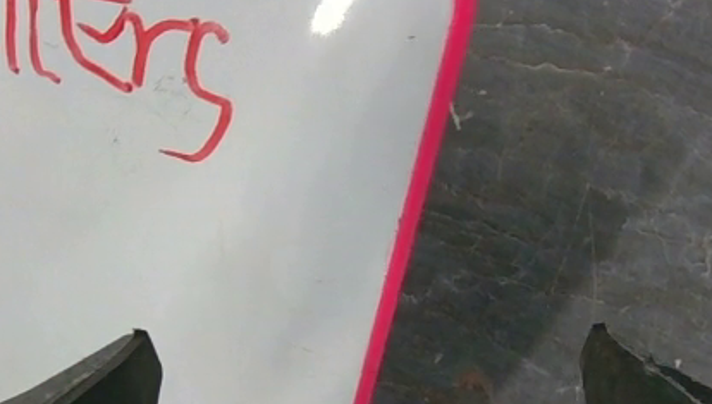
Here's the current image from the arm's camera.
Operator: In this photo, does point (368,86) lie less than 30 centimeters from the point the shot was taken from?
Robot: yes
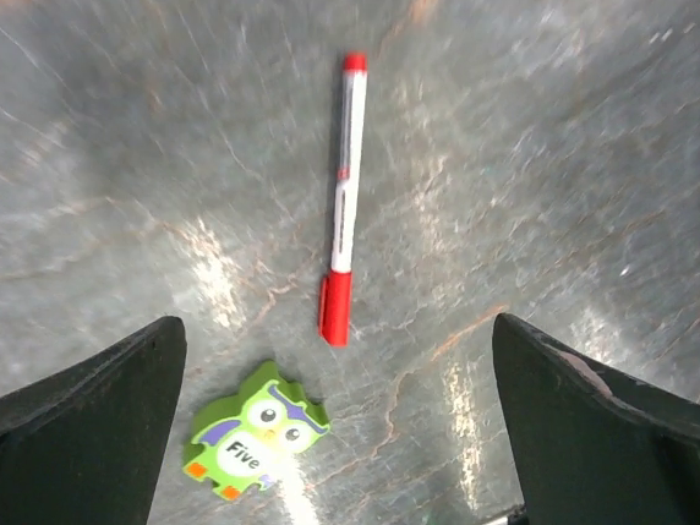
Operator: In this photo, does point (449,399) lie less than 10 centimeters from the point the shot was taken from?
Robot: no
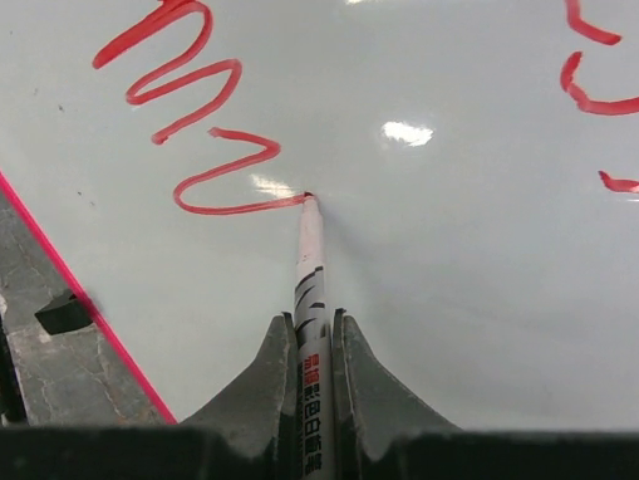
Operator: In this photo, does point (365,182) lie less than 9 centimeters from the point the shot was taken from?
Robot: no
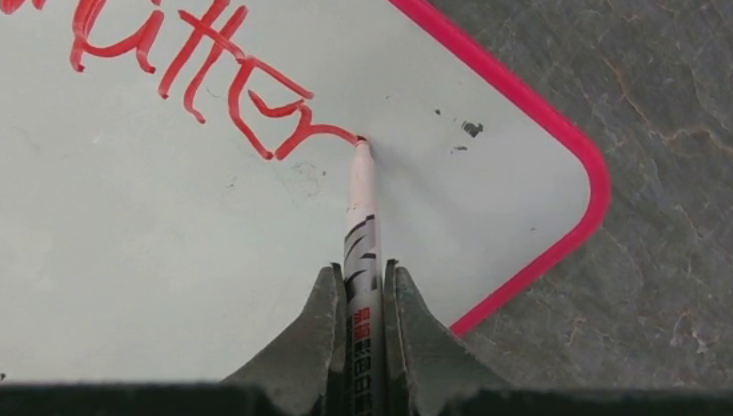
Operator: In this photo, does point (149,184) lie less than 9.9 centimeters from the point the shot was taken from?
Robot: no
